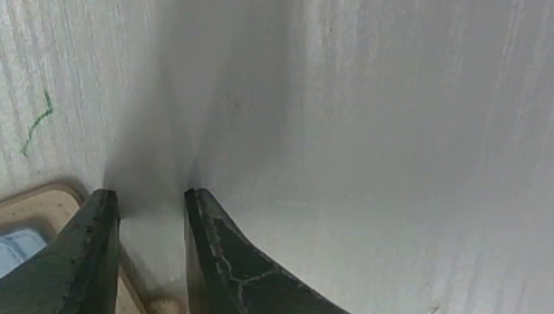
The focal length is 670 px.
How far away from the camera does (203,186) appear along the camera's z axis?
0.15 meters

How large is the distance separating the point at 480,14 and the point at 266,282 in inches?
2.84

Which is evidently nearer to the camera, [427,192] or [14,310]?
[14,310]

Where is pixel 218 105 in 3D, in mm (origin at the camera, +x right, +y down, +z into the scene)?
(-12, -11, 139)

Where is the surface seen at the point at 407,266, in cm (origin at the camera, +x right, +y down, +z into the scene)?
(3.0, 2.6, 16.7)

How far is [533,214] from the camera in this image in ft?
0.53

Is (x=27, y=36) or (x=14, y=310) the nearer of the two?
(x=14, y=310)

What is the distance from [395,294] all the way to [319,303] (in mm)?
90

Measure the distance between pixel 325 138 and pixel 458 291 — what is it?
2.20 inches

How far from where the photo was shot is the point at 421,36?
136 millimetres

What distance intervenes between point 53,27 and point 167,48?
0.02 meters

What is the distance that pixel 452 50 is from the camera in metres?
0.14

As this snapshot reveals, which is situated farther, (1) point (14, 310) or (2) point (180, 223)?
(2) point (180, 223)

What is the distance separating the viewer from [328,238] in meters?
0.16

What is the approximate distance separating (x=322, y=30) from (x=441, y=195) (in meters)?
0.05

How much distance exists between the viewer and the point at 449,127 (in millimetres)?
148

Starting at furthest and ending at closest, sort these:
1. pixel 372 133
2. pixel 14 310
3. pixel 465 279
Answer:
pixel 465 279
pixel 372 133
pixel 14 310

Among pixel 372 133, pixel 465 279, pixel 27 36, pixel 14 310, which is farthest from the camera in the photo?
pixel 465 279

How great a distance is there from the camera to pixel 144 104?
13.7cm

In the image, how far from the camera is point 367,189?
15.4 centimetres

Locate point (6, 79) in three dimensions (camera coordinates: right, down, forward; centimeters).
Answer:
(-5.6, -1.6, 13.1)

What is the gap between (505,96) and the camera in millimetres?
145

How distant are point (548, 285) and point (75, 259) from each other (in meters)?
0.12
